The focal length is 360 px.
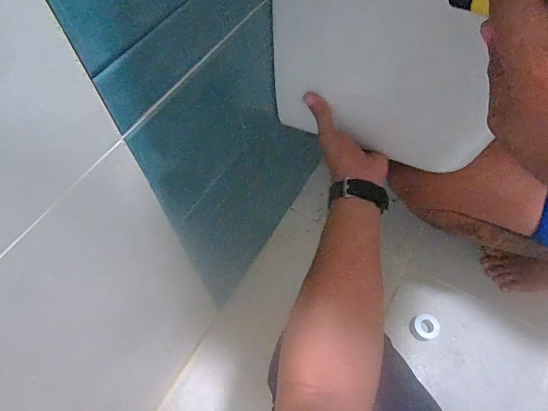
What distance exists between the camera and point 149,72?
0.28 meters

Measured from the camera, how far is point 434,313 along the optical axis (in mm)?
757

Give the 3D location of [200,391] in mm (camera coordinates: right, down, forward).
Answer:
(-145, 364, 694)

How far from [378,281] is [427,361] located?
1.392ft

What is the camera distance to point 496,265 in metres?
0.79

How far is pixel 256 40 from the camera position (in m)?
0.41

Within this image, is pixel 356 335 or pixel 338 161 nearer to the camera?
pixel 356 335

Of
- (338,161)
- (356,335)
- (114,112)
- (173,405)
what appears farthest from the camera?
(173,405)

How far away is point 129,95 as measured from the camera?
0.874 feet

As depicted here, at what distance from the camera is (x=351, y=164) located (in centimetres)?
47.4

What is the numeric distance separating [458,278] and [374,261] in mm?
499

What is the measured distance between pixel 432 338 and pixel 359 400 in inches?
18.73

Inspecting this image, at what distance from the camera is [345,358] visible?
34.1 centimetres

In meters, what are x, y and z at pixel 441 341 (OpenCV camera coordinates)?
(0.336, 0.272, 0.725)

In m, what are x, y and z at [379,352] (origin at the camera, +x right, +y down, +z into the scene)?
(0.106, 0.148, 0.363)

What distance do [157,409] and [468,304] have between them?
67.2cm

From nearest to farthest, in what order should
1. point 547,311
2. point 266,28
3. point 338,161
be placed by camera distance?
point 266,28 → point 338,161 → point 547,311

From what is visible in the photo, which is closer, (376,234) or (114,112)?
(114,112)

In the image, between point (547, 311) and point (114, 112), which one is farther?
point (547, 311)

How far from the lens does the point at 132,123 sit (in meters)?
0.28

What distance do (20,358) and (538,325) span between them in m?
0.96

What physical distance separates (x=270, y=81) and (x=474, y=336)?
654 millimetres

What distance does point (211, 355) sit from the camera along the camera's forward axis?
73.2 cm
